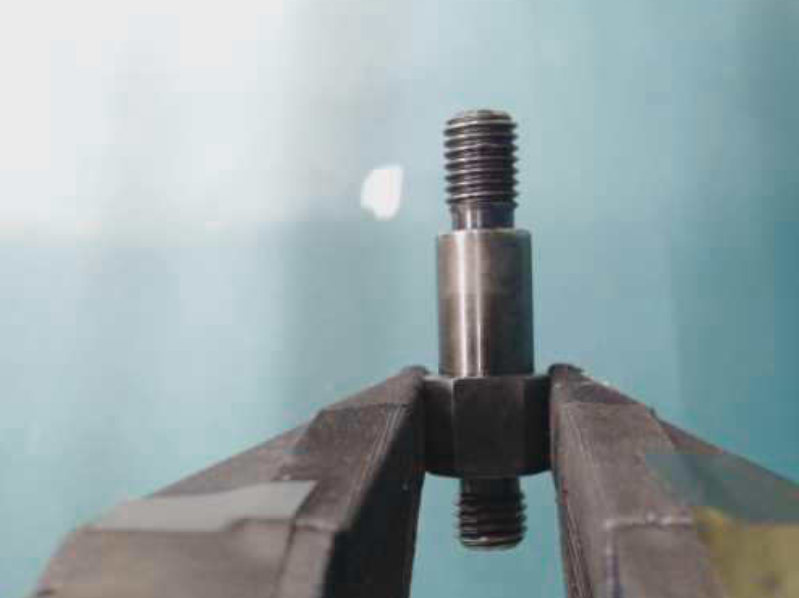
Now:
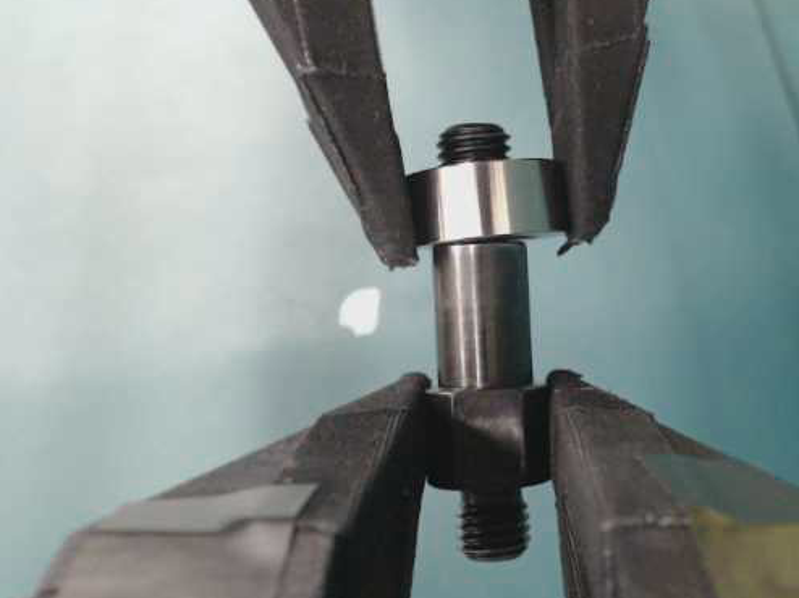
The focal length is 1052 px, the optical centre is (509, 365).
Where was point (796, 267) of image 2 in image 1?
[795, 183]
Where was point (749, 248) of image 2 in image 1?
[754, 159]
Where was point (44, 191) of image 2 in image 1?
[76, 37]
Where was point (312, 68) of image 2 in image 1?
moved
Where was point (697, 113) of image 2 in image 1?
[721, 12]
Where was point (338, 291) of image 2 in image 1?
[364, 165]
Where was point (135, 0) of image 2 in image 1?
out of view
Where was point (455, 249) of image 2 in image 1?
moved
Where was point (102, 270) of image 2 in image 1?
[135, 127]
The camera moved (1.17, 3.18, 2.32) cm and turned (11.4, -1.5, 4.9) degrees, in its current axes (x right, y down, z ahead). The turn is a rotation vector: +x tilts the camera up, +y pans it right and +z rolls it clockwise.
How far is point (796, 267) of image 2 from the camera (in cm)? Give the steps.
In image 1: (795, 183)
Lens distortion: small
Without the rotation = (795, 183) rotated by (-11.4, 1.5, -4.9) degrees = (812, 369)
Shift in y = 369 - 267 = 102 px
Pixels from centre = 369 - 365 = 4 px
Depth = (focal length * move down - pixels from centre * move ahead) / shift = (1052 * 3.18 - 4 * 2.32) / 102 = (3345.36 - 9.28) / 102 = 3336.08 / 102 = 32.7 cm
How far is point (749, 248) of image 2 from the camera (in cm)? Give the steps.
In image 1: (754, 159)
Lens distortion: small
Without the rotation = (754, 159) rotated by (-11.4, 1.5, -4.9) degrees = (768, 349)
Shift in y = 349 - 248 = 101 px
Pixels from centre = 349 - 365 = -16 px
Depth = (focal length * move down - pixels from centre * move ahead) / shift = (1052 * 3.18 - (-16) * 2.32) / 101 = (3345.36 - (-37.12)) / 101 = 3382.48 / 101 = 33.5 cm
